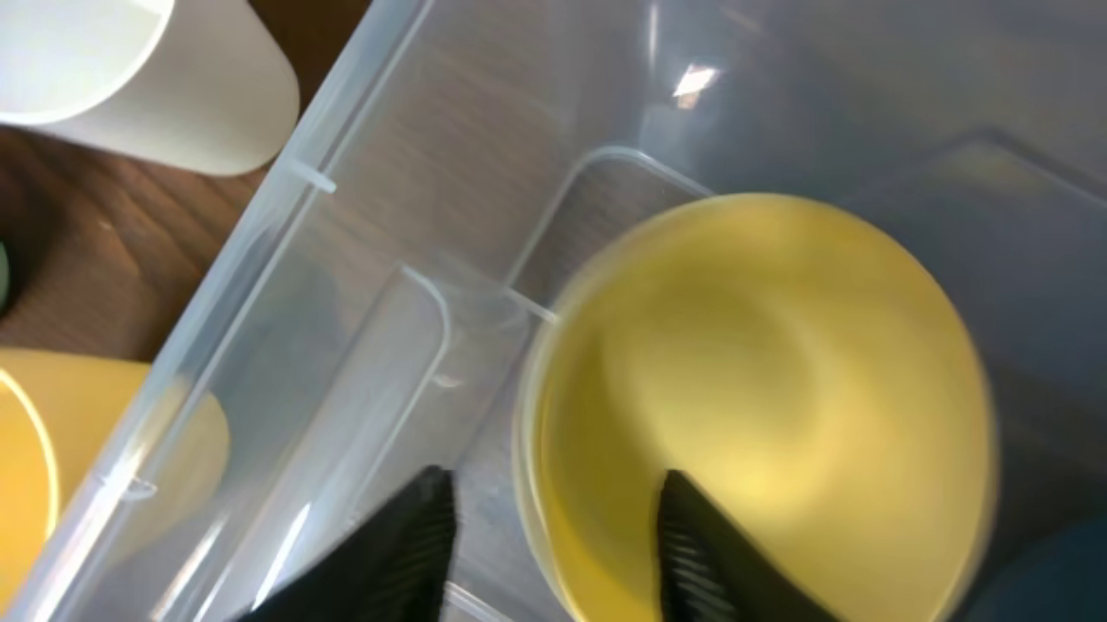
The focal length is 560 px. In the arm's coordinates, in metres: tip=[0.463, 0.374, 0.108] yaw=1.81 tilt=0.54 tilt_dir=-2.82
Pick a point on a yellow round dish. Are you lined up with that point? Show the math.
Yellow round dish: pixel (755, 361)
Going straight down, the gripper lands at: (564, 436)
Gap right in the image ≈ 0.059 m
Gap up in the image ≈ 0.027 m
Image right, in the arm's axes = (cos(yaw), sin(yaw)) = (cos(1.81), sin(1.81)) = (-0.237, 0.972)
Image up, in the arm's axes = (-sin(yaw), cos(yaw)) = (-0.972, -0.237)
Move = gap right · image right + gap up · image up = 0.059 · (-0.237, 0.972) + 0.027 · (-0.972, -0.237) = (-0.040, 0.051) m
New position = tip + move = (0.463, 0.374) + (-0.040, 0.051) = (0.423, 0.425) m
Distance to move = √((-0.040)² + 0.051²) = 0.065 m
Lined up (within 0.02 m)? 0.065 ≥ 0.02, so no
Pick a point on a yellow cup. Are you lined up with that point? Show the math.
Yellow cup: pixel (66, 391)
Going straight down, the gripper lands at: (564, 436)
Gap right in the image ≈ -0.123 m
Gap up in the image ≈ 0.018 m
Image right, in the arm's axes = (cos(yaw), sin(yaw)) = (cos(1.81), sin(1.81)) = (-0.237, 0.972)
Image up, in the arm's axes = (-sin(yaw), cos(yaw)) = (-0.972, -0.237)
Move = gap right · image right + gap up · image up = -0.123 · (-0.237, 0.972) + 0.018 · (-0.972, -0.237) = (0.012, -0.124) m
New position = tip + move = (0.463, 0.374) + (0.012, -0.124) = (0.475, 0.250) m
Distance to move = √(0.012² + (-0.124)²) = 0.125 m
Lined up (within 0.02 m)? 0.125 ≥ 0.02, so no
